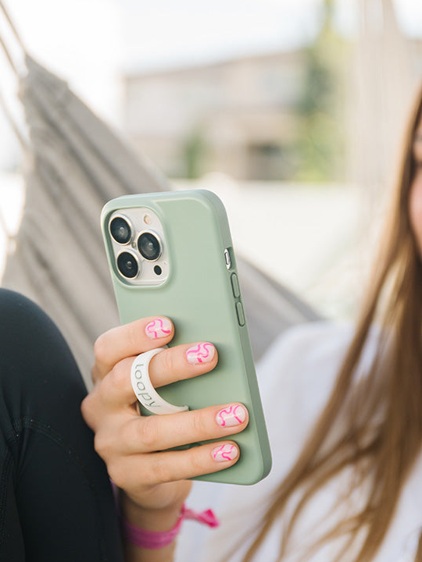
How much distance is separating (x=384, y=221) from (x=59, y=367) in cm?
61

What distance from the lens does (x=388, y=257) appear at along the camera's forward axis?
1.00 m

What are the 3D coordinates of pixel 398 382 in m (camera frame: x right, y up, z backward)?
(0.26, -0.14, -0.92)

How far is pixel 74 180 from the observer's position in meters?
1.00

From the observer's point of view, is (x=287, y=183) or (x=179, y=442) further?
(x=287, y=183)

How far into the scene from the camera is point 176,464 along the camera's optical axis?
52cm

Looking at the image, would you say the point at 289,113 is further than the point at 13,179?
Yes

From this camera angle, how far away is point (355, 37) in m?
1.85

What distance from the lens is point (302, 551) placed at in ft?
2.64

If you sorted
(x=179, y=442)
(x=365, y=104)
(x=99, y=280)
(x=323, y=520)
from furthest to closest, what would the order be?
(x=365, y=104) → (x=99, y=280) → (x=323, y=520) → (x=179, y=442)

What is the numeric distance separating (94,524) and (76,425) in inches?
3.5

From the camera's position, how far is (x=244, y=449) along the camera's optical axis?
0.52 m

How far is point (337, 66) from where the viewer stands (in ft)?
42.6

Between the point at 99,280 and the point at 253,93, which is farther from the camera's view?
the point at 253,93

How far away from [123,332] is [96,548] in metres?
0.20

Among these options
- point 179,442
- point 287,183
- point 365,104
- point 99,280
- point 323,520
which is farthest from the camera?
point 287,183

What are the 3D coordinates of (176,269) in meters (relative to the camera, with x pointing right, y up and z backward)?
(-0.03, 0.01, -0.52)

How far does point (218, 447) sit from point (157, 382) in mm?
69

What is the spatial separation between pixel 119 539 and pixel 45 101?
65cm

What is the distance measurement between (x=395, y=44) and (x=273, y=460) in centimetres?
132

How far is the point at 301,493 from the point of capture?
0.86 m

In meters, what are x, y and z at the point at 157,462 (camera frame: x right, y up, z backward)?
(-0.04, -0.15, -0.53)

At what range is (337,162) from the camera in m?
12.1
